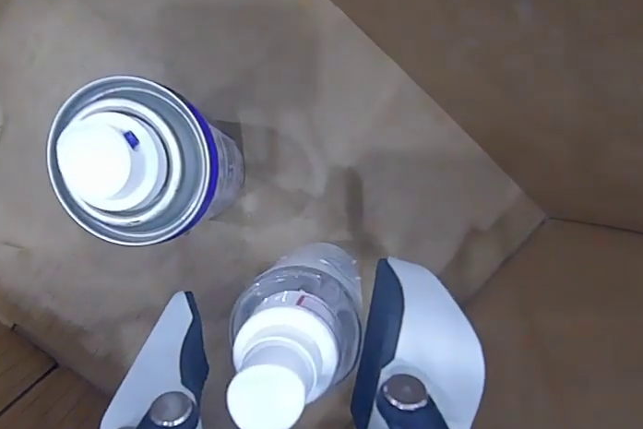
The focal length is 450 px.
To fit around the spray can at (138, 165), the fingers should spread 0.048 meters.
As far as I can tell, the spray can at (138, 165) is 0.106 meters from the camera.
